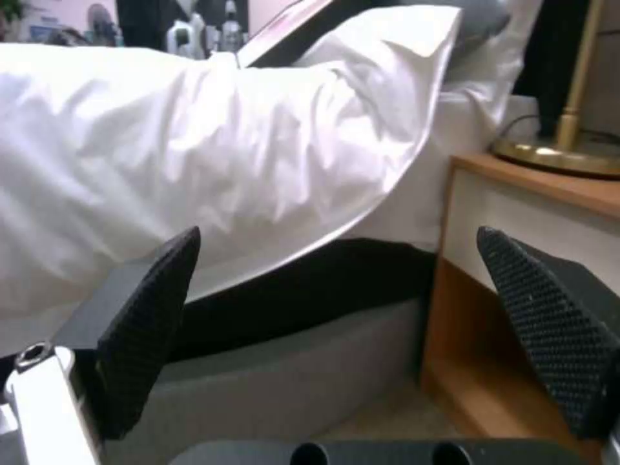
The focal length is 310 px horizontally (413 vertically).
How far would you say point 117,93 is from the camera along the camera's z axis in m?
0.368

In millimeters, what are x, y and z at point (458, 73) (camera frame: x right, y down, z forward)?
(269, -217, 579)

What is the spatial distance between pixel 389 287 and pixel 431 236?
112 mm

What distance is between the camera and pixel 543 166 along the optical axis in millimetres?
486

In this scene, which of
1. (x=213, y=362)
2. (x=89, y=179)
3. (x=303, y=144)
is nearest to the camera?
(x=89, y=179)

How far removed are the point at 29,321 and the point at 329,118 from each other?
0.428 m

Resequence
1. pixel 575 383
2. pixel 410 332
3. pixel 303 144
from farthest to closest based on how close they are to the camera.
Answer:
1. pixel 410 332
2. pixel 303 144
3. pixel 575 383

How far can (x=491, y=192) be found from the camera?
511 millimetres

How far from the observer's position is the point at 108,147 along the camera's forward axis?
363 millimetres

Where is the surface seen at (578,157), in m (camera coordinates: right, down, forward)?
(0.388, -0.081, 0.457)

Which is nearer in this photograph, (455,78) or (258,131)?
(258,131)

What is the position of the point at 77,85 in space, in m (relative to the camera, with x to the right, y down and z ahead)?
(-0.267, -0.125, 0.357)

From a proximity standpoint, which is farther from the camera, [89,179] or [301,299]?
[301,299]

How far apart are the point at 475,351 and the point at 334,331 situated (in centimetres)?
38.6

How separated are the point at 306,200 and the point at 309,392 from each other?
31.9 cm

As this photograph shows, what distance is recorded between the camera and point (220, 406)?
54.8cm

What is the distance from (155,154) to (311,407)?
45.3 centimetres

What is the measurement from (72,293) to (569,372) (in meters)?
0.470

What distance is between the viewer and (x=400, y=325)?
0.676 m

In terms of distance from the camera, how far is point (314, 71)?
0.478 m

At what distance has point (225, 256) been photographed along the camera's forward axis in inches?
16.79

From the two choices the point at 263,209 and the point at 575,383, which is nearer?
the point at 575,383

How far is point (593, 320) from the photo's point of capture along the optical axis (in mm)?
74
